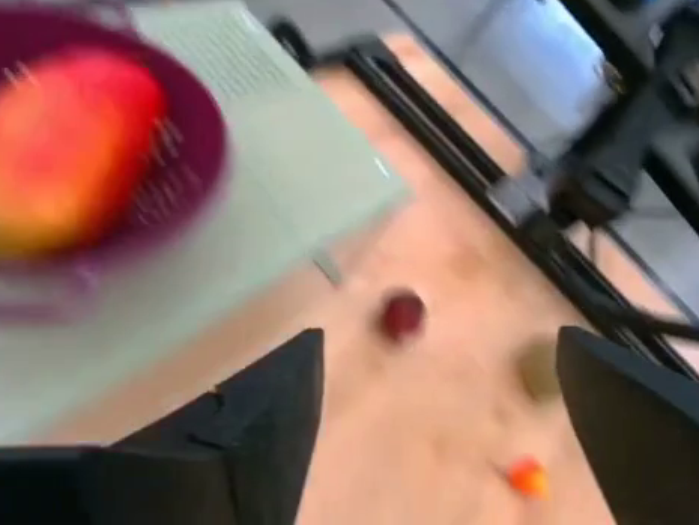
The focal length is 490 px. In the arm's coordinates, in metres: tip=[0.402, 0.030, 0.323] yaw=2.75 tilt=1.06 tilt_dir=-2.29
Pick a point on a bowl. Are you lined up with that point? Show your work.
Bowl: pixel (196, 140)
Where the gripper would land if it went straight down: (181, 523)
Gap right in the picture ≈ -0.065 m (measured in the arm's xy plane; from this camera angle, the point appears right of the landing spot)
Gap up in the picture ≈ 0.146 m
Picture right, in the arm's axes = (cos(yaw), sin(yaw)) = (cos(2.75), sin(2.75)) = (-0.924, 0.382)
Picture up, in the arm's axes = (-sin(yaw), cos(yaw)) = (-0.382, -0.924)
Move = gap right × picture right + gap up × picture up = -0.065 × (-0.924, 0.382) + 0.146 × (-0.382, -0.924) = (0.004, -0.160) m
Goal = tip + move = (0.402, 0.030) + (0.004, -0.160) = (0.406, -0.130) m
Length of the move = √(0.004² + (-0.160)²) = 0.160 m
Lined up (within 0.02 m)? 0.160 ≥ 0.02, so no
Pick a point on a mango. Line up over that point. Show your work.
Mango: pixel (45, 134)
Where the gripper would land if it went straight down: (181, 523)
Gap right in the picture ≈ -0.120 m
Gap up in the picture ≈ 0.112 m
Picture right, in the arm's axes = (cos(yaw), sin(yaw)) = (cos(2.75), sin(2.75)) = (-0.924, 0.382)
Picture up, in the arm's axes = (-sin(yaw), cos(yaw)) = (-0.382, -0.924)
Move = gap right × picture right + gap up × picture up = -0.120 × (-0.924, 0.382) + 0.112 × (-0.382, -0.924) = (0.068, -0.149) m
Goal = tip + move = (0.402, 0.030) + (0.068, -0.149) = (0.470, -0.119) m
Length of the move = √(0.068² + (-0.149)²) = 0.164 m
Lined up before moving (within 0.02 m)? 0.164 ≥ 0.02, so no
